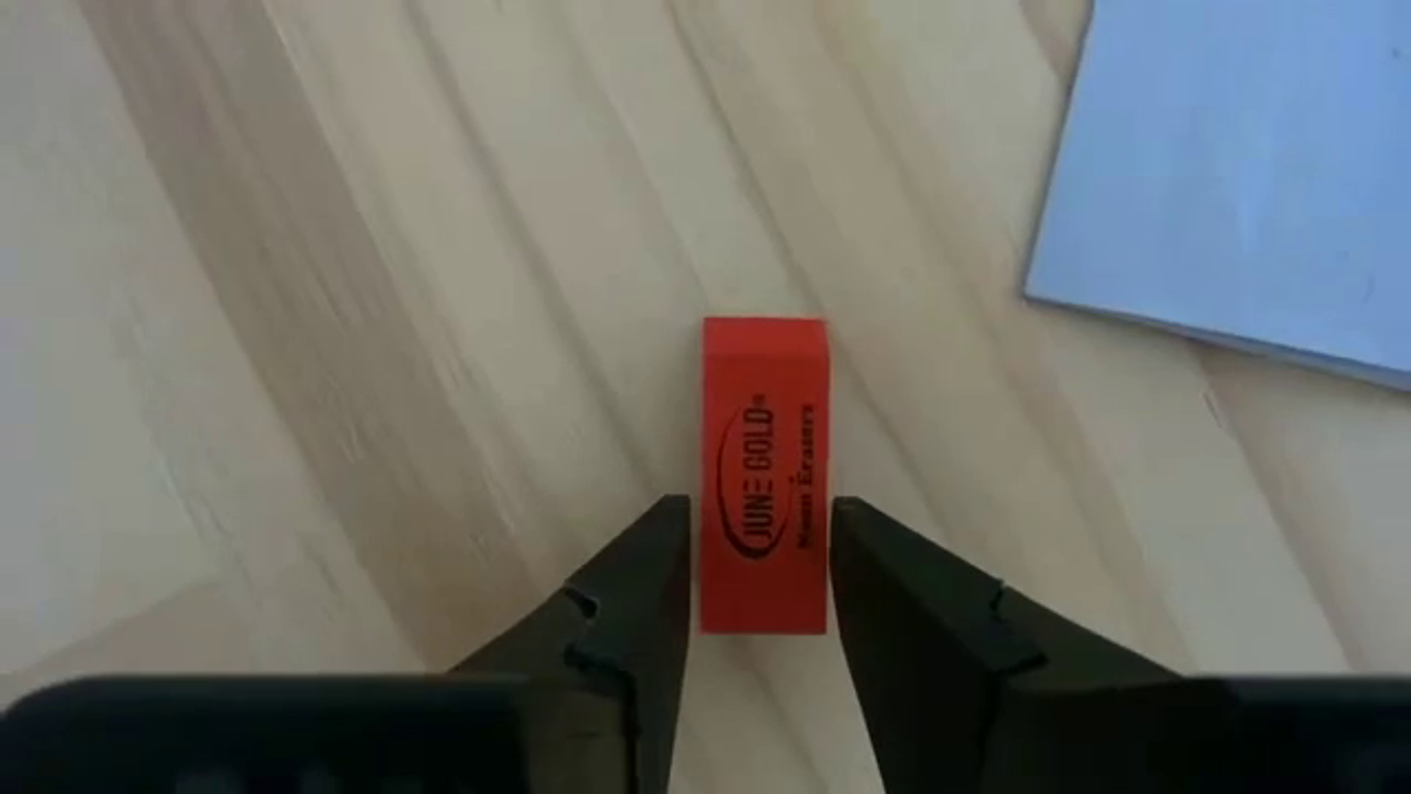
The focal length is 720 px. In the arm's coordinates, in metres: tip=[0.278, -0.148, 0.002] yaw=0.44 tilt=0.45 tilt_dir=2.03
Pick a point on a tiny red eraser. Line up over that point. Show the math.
Tiny red eraser: at (766, 442)
Spot straight below the gripper: (768, 523)
Error right in the image ≈ -0.001 m
Error up in the image ≈ 0.013 m
Image right, in the arm's axes = (cos(yaw), sin(yaw)) = (cos(0.44), sin(0.44)) = (0.905, 0.426)
Image up, in the arm's axes = (-sin(yaw), cos(yaw)) = (-0.426, 0.905)
Move = error right × image right + error up × image up = -0.001 × (0.905, 0.426) + 0.013 × (-0.426, 0.905) = (-0.006, 0.011) m
Target = tip + move = (0.278, -0.148) + (-0.006, 0.011) = (0.272, -0.137) m
Distance to move = √((-0.006)² + 0.011²) = 0.013 m
Lined up already (within 0.02 m)? 0.013 < 0.02, so yes
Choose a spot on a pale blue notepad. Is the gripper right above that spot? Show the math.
Pale blue notepad: at (1257, 177)
Spot straight below the gripper: (768, 523)
Error right in the image ≈ 0.089 m
Error up in the image ≈ 0.061 m
Image right, in the arm's axes = (cos(yaw), sin(yaw)) = (cos(0.44), sin(0.44)) = (0.905, 0.426)
Image up, in the arm's axes = (-sin(yaw), cos(yaw)) = (-0.426, 0.905)
Move = error right × image right + error up × image up = 0.089 × (0.905, 0.426) + 0.061 × (-0.426, 0.905) = (0.055, 0.093) m
Target = tip + move = (0.278, -0.148) + (0.055, 0.093) = (0.333, -0.055) m
Distance to move = √(0.055² + 0.093²) = 0.108 m
Lined up (within 0.02 m)? 0.108 ≥ 0.02, so no
